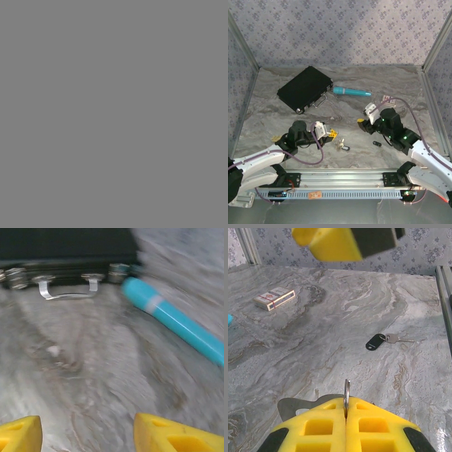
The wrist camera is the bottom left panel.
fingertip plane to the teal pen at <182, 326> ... 258 millimeters
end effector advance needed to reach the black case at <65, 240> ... 406 millimeters
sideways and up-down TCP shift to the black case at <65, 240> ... Left 39 millimeters, up 75 millimeters
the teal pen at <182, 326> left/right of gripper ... Right
